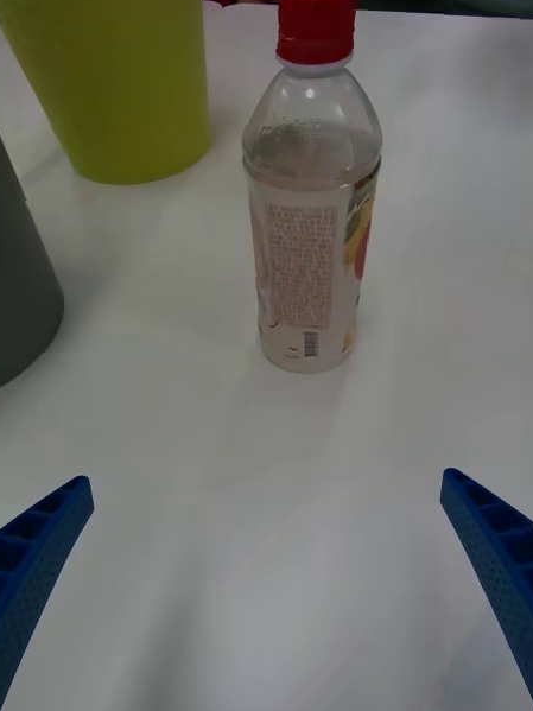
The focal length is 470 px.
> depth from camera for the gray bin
27.7 centimetres
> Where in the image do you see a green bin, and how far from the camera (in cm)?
x=112, y=68, 38.3 centimetres
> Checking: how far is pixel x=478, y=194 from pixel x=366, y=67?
29.8 centimetres
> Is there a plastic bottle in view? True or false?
True
